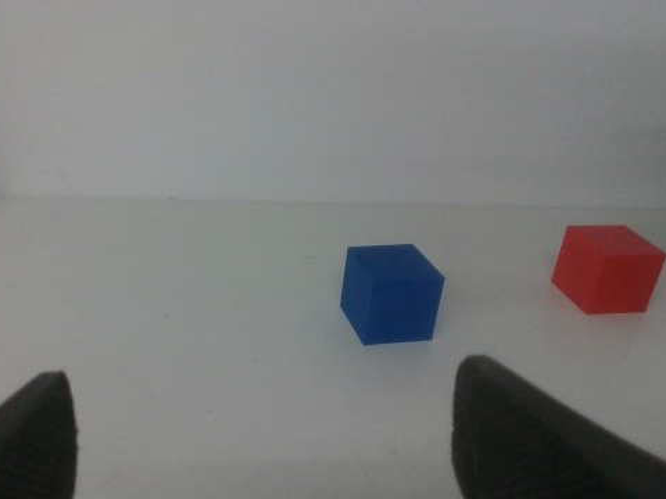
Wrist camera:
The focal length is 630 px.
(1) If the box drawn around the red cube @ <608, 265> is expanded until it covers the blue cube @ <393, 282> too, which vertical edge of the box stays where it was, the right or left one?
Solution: Right
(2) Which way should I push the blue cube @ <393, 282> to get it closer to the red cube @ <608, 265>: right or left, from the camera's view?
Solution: Right
